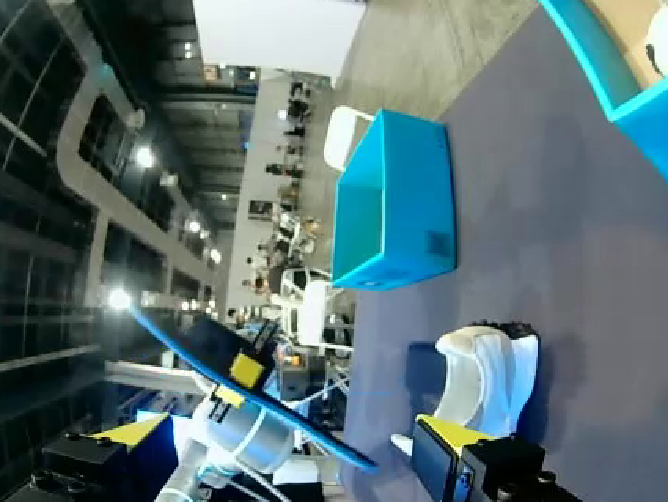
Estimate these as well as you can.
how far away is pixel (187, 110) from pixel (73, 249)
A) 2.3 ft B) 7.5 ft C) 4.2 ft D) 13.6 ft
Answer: D) 13.6 ft
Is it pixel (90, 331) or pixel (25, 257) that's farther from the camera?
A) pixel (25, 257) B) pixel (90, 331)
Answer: B) pixel (90, 331)
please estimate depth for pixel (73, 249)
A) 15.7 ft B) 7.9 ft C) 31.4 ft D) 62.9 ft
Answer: A) 15.7 ft
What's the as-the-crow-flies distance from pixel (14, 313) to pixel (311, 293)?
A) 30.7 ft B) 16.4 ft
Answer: B) 16.4 ft
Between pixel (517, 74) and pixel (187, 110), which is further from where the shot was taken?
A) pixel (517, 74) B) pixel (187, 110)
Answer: B) pixel (187, 110)
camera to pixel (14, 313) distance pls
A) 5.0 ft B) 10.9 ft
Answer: B) 10.9 ft
